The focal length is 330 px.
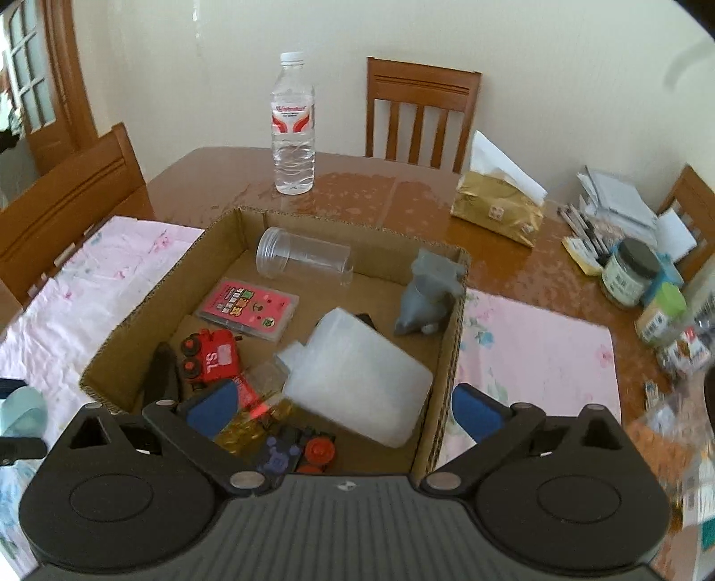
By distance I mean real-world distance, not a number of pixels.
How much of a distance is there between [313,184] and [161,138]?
56.28 inches

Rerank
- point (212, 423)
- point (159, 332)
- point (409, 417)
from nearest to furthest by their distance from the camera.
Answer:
1. point (212, 423)
2. point (409, 417)
3. point (159, 332)

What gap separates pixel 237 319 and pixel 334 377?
130 mm

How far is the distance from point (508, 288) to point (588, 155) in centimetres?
104.0

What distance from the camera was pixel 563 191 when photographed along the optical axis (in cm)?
105.1

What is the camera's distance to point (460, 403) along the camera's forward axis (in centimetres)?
12.1

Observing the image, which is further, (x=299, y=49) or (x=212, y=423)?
(x=299, y=49)

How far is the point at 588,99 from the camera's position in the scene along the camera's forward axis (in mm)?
757

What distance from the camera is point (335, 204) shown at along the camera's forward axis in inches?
18.61

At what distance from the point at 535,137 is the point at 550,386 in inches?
42.33

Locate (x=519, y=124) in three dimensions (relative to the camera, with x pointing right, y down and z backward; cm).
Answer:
(60.8, -64.5, -93.8)

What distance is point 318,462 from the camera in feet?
0.652

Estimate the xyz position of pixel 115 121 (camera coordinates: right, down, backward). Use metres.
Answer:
(-1.328, -1.059, -1.329)

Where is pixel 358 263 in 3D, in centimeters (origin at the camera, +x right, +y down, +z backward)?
(1.1, -4.5, -34.6)

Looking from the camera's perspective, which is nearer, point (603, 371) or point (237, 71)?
point (603, 371)

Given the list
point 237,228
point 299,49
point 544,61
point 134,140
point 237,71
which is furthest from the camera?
point 134,140

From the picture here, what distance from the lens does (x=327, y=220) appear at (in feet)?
1.049

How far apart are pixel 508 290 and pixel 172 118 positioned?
65.15 inches

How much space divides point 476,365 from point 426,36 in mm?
1094

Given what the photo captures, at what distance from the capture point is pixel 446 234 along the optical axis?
43.1cm

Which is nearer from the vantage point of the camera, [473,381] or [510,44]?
[473,381]

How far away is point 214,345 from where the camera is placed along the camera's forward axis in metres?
0.250

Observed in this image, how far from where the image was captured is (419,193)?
501 millimetres
